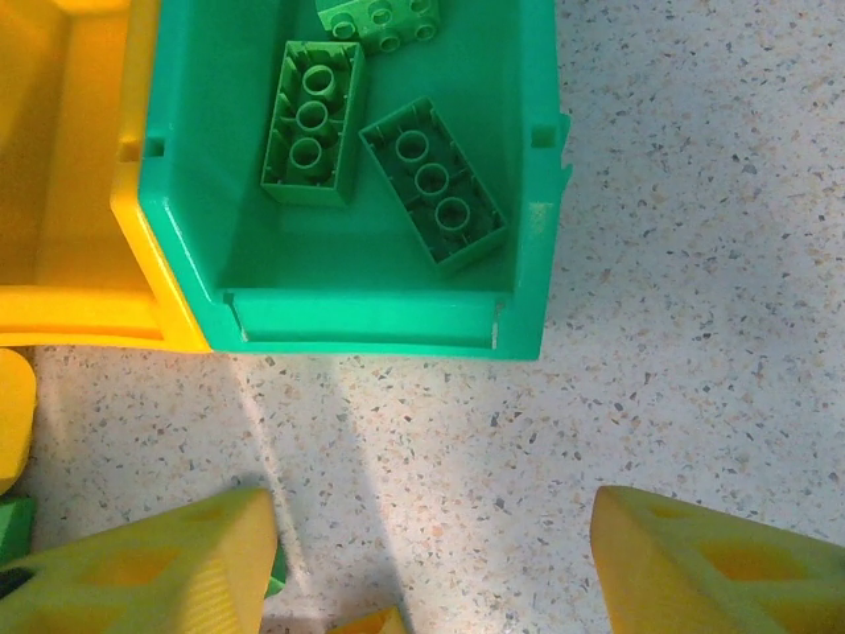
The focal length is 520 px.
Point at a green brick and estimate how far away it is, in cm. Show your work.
Pixel: (456, 218)
Opposite edges: (393, 114), (479, 258)
Size in pixels = √((479 - 393)² + (258 - 114)²) = 168 px
Real size ≈ 6.6 cm
Depth = focal length · real size / size in pixels = 520 · 6.6 / 168 = 20.4 cm
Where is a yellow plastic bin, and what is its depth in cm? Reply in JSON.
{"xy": [54, 165], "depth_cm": 24.7}
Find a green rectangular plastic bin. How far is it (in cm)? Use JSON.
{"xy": [277, 278], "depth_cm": 21.9}
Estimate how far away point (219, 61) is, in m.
0.175
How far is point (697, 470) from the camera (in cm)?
19.2
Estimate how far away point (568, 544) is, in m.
0.195
